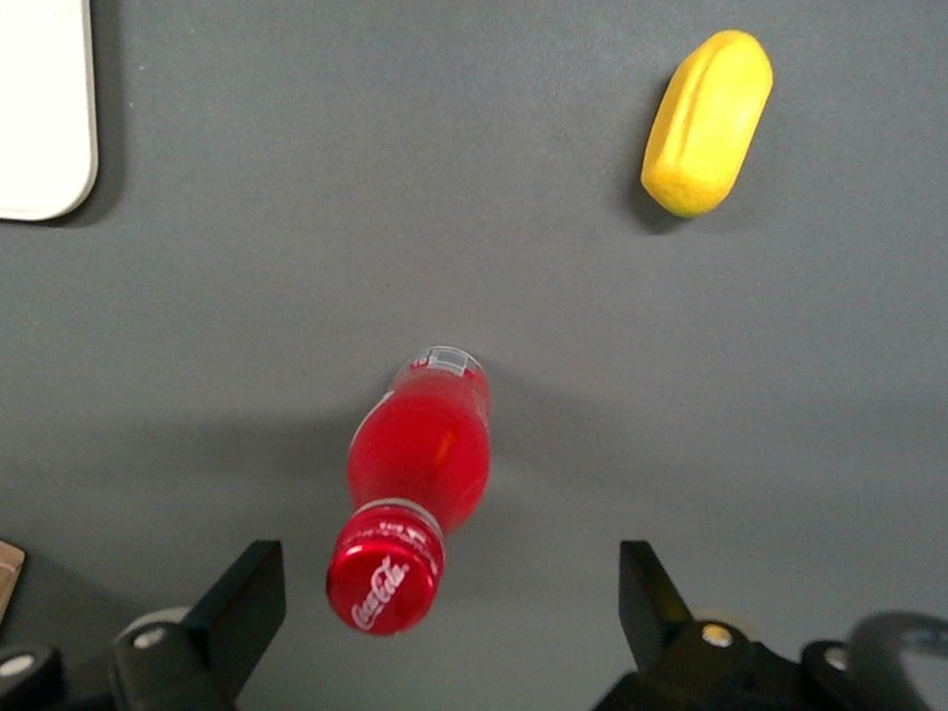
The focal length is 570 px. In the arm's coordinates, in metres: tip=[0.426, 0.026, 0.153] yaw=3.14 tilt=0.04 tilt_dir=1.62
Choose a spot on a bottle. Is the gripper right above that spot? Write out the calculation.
Bottle: at (416, 471)
Going straight down, the gripper lands at: (445, 551)
Error right in the image ≈ -0.009 m
Error up in the image ≈ 0.016 m
Image right, in the arm's axes = (cos(yaw), sin(yaw)) = (cos(3.14), sin(3.14)) = (-1.000, 0.002)
Image up, in the arm's axes = (-sin(yaw), cos(yaw)) = (-0.002, -1.000)
Move = error right × image right + error up × image up = -0.009 × (-1.000, 0.002) + 0.016 × (-0.002, -1.000) = (0.009, -0.016) m
Goal = tip + move = (0.426, 0.026) + (0.009, -0.016) = (0.435, 0.010) m
Distance to move = √(0.009² + (-0.016)²) = 0.018 m
Lined up (within 0.02 m)? 0.018 < 0.02, so yes
